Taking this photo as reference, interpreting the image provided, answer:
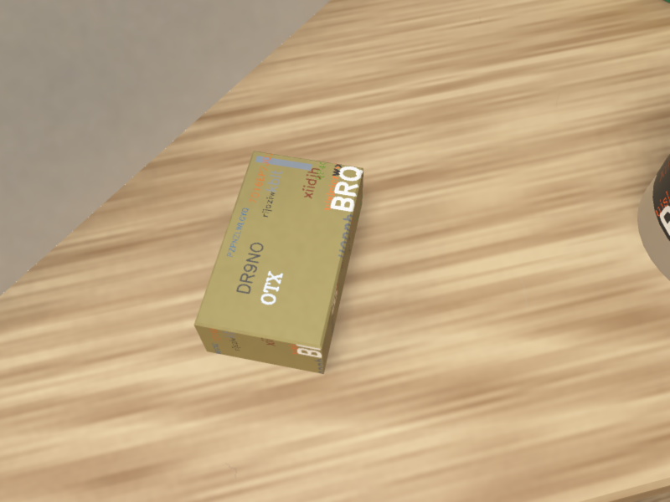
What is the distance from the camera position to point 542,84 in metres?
0.291

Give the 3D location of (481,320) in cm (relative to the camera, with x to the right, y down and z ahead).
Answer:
(5.2, 2.5, 23.4)

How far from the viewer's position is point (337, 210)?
9.05 inches

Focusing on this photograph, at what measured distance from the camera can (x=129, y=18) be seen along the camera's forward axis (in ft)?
0.730

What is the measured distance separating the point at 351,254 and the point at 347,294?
1.7cm

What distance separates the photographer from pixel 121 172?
0.262m

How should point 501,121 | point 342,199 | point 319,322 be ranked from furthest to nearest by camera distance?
1. point 501,121
2. point 342,199
3. point 319,322

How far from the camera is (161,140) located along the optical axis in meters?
0.271

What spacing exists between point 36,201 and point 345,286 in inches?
4.46

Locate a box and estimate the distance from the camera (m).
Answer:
[283, 263], 0.220 m

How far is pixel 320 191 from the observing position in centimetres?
23.4

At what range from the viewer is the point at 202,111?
0.284 meters

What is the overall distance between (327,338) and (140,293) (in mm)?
75

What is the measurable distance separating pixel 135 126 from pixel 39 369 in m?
0.096

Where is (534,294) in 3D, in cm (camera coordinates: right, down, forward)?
(7.2, 1.6, 24.0)

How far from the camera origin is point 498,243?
0.822 ft

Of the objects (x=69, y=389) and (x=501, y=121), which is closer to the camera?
(x=69, y=389)

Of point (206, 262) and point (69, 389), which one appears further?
point (206, 262)
